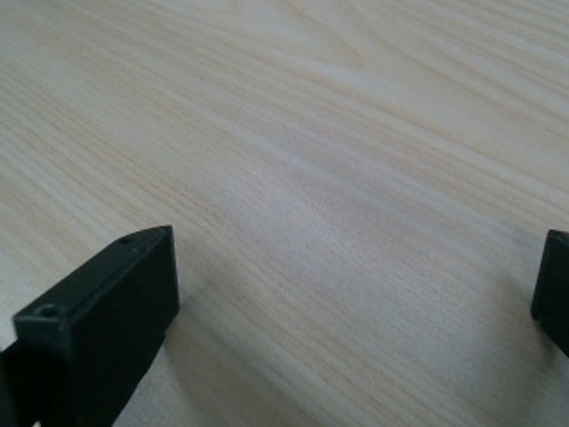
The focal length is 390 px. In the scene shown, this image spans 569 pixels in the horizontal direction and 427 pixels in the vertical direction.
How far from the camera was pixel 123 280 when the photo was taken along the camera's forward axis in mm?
66

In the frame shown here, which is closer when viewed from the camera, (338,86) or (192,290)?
(192,290)

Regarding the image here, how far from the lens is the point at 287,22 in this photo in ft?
0.492

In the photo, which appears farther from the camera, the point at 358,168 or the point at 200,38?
the point at 200,38

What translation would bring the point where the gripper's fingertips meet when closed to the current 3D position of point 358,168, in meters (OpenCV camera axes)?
(0.005, -0.021, 0.007)

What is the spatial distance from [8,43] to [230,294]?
5.24 inches

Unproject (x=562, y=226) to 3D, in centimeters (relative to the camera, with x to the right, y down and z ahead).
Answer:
(8.1, 0.4, 10.5)

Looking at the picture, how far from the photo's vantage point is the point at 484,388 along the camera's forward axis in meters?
0.089

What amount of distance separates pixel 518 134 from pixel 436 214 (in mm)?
43

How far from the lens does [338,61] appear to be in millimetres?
139

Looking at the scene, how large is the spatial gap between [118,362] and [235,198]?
2.37 inches

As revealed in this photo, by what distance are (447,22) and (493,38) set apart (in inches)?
0.73

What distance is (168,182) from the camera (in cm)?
12.1

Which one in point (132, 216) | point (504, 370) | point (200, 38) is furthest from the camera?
point (200, 38)

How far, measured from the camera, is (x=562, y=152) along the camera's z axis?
0.116 meters

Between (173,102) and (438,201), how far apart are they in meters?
0.093

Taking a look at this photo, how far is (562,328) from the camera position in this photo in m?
0.073

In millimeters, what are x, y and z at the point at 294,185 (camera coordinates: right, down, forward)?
(3, -8, 117)

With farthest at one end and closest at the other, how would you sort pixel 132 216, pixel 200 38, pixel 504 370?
pixel 200 38 > pixel 132 216 > pixel 504 370

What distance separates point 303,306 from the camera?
0.331 ft

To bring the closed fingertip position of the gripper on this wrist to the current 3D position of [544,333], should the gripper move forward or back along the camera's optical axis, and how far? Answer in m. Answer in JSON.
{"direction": "back", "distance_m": 0.018}

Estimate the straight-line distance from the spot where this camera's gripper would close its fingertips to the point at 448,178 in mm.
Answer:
37

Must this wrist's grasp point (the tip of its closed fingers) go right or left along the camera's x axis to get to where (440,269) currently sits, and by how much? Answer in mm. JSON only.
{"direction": "right", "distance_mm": 25}

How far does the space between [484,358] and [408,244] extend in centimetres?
3.4

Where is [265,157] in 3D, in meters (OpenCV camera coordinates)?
(-0.006, -0.018, 0.123)

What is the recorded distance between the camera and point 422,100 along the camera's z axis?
129mm
